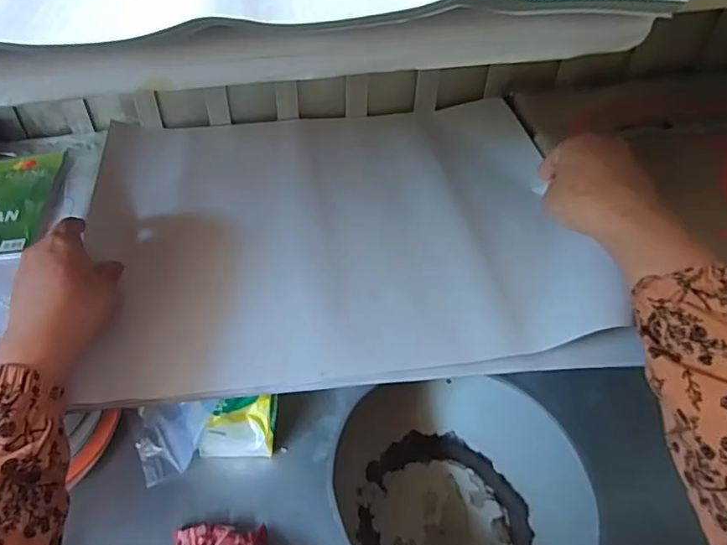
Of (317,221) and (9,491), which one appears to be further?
(317,221)

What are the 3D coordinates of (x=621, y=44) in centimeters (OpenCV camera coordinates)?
(14.1, -12.8, 31.2)

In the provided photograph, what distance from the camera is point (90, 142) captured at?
56.1 cm

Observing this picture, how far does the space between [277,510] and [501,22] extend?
2.232 feet

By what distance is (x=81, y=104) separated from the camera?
1.810 feet

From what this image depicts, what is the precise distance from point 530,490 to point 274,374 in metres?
0.678

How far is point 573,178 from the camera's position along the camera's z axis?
0.436 m

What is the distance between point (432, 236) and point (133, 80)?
29.2cm

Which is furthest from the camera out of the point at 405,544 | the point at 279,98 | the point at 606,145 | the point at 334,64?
the point at 405,544

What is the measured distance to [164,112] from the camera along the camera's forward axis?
0.573m

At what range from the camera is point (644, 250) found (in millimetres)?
391

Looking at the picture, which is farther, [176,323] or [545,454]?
[545,454]

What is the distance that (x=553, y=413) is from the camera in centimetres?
87.4

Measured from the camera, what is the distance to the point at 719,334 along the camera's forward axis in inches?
13.29

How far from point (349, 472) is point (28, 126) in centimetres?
72.0

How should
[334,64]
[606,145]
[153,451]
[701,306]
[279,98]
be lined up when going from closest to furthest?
[334,64]
[701,306]
[606,145]
[279,98]
[153,451]

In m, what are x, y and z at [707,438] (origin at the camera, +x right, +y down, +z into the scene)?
(0.180, 0.086, 0.328)

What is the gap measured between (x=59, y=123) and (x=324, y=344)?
16.54 inches

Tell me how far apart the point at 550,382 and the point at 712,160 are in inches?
17.98

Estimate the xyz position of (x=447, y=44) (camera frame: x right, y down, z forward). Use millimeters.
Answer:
(43, -119, 277)

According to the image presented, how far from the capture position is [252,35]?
9.86 inches

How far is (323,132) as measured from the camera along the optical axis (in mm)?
584

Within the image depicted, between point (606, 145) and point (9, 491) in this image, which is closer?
point (9, 491)
